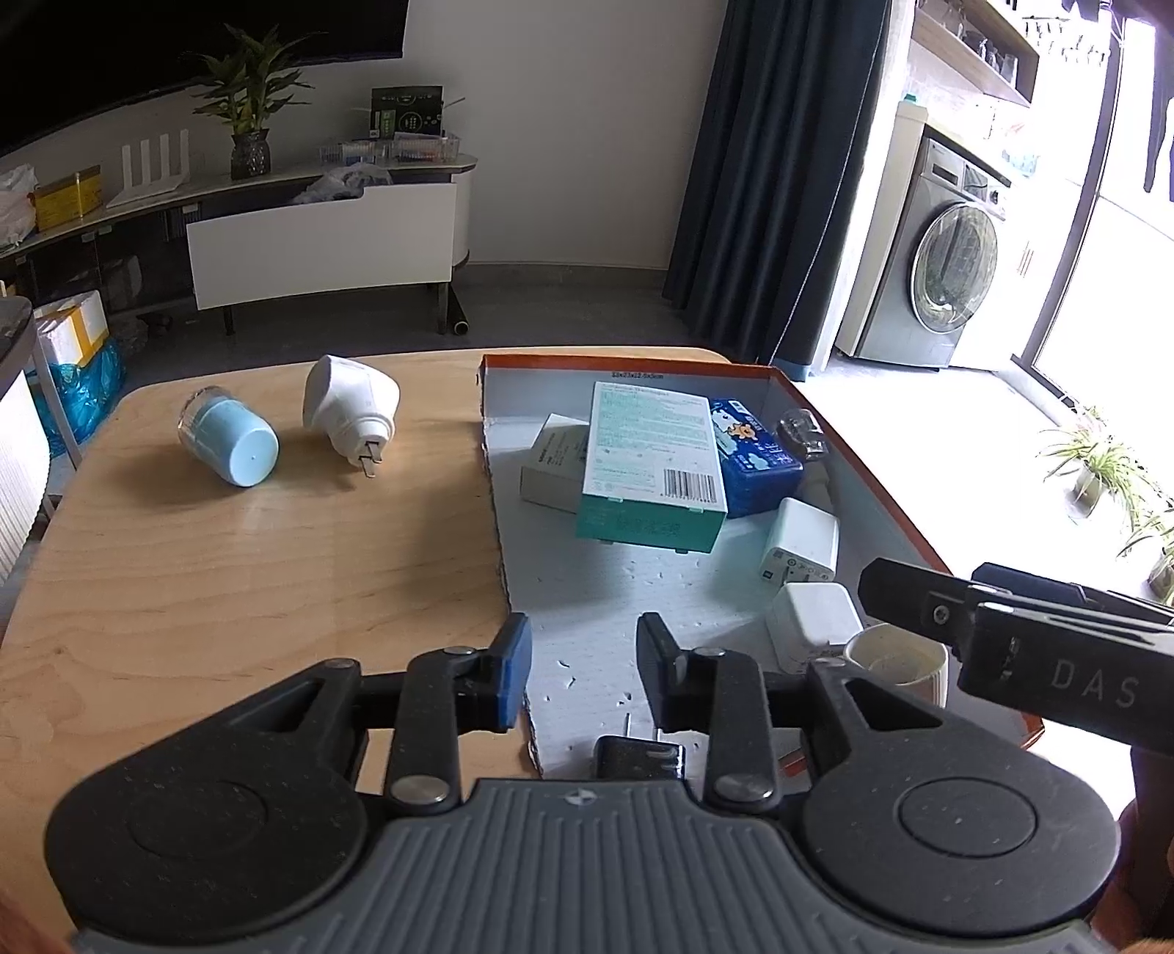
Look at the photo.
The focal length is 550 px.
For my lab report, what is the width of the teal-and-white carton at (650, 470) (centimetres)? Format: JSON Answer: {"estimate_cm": 6.6}
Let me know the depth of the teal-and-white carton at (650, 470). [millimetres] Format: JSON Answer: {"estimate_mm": 258}
